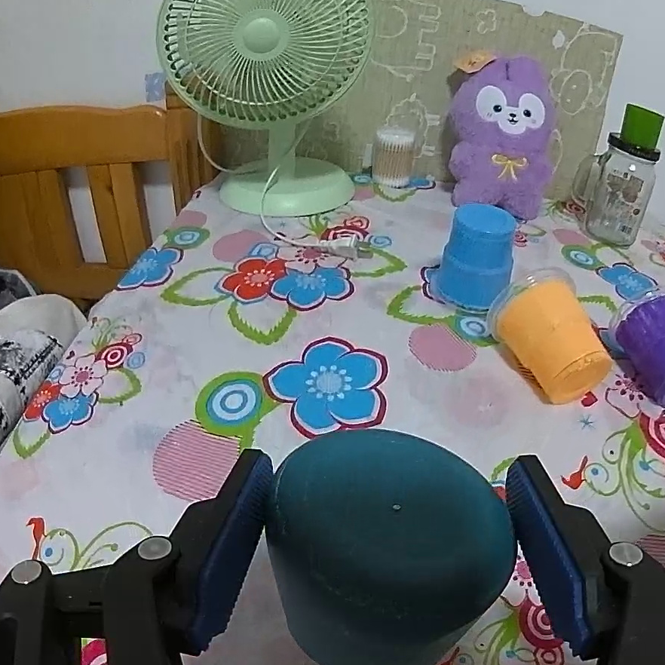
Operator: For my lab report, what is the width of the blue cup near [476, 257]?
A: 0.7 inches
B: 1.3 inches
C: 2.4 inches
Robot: C
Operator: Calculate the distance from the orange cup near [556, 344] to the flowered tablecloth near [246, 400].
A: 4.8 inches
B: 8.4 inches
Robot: B
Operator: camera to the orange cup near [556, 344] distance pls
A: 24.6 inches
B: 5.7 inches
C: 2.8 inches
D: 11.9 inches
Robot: D
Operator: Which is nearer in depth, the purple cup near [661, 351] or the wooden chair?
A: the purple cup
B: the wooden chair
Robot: A
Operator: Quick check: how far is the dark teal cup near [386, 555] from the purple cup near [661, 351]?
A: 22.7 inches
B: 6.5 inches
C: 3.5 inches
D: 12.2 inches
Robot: D
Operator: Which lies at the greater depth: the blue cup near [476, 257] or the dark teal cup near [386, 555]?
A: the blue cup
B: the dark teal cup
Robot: A
